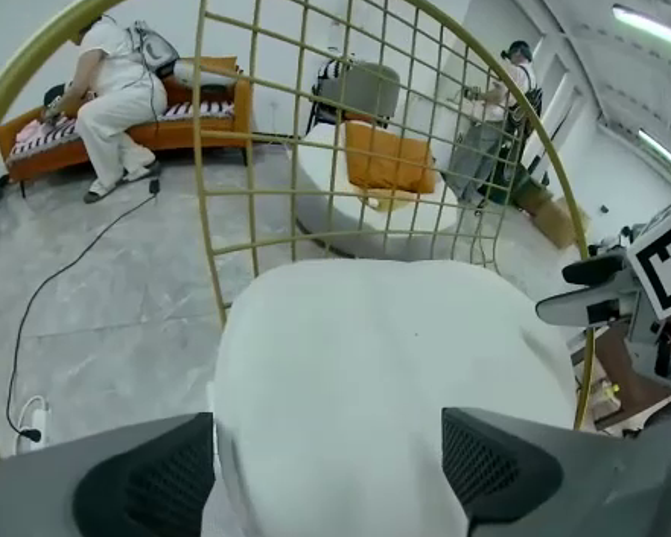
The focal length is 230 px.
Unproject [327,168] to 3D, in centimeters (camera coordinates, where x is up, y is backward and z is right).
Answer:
(46.6, -104.8, -3.3)

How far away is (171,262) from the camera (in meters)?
0.76

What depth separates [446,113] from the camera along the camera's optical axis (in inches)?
72.58

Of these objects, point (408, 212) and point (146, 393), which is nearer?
point (146, 393)

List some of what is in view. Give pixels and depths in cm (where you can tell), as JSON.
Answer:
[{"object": "cushion", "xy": [382, 408]}, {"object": "orange sofa", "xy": [225, 127], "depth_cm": 122.0}]

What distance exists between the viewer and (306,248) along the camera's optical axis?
1.03m

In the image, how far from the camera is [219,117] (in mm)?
1174

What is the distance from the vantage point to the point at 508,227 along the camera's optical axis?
7.618ft

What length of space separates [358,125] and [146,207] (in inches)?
46.02

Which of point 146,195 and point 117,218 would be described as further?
point 146,195

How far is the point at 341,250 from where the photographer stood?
1.02 m

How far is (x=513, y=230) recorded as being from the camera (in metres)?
2.31

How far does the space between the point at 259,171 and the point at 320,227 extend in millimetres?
814

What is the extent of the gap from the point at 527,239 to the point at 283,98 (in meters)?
2.91

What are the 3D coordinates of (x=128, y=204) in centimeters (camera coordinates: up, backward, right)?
(36.9, -94.3, -105.1)

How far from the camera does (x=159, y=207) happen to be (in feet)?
3.20

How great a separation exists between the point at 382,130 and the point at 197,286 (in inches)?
52.53

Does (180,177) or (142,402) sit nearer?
(142,402)
